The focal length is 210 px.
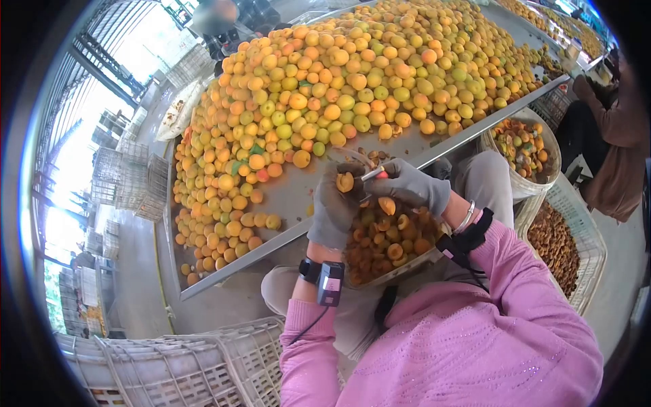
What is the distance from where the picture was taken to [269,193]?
58.1 cm

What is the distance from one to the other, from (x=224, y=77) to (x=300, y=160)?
37.0 centimetres

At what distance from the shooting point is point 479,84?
16.02 inches

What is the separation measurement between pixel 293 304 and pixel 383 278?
12.21 inches

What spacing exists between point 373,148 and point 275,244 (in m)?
0.335

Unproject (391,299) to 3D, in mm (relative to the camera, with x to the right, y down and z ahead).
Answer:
(114, 219, 442)

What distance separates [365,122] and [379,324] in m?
0.471

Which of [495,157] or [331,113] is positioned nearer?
[495,157]

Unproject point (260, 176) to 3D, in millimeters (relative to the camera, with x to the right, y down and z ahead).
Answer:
(-228, -79, 544)

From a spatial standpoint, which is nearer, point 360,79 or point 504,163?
point 504,163

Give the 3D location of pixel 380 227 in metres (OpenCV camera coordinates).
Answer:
(0.111, 0.064, 0.598)

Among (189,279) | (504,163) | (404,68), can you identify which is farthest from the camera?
(189,279)

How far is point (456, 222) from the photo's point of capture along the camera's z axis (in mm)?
295

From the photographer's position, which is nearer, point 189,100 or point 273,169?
point 273,169

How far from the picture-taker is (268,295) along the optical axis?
1.247ft

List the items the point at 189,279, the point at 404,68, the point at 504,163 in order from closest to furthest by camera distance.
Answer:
the point at 504,163 < the point at 404,68 < the point at 189,279

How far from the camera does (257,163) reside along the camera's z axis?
1.736ft

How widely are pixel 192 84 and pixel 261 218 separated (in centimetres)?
97.9

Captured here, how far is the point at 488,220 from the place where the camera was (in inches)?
11.50

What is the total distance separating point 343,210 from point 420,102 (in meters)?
0.358

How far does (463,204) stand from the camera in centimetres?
28.7

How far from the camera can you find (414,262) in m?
0.538

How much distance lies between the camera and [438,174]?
812mm
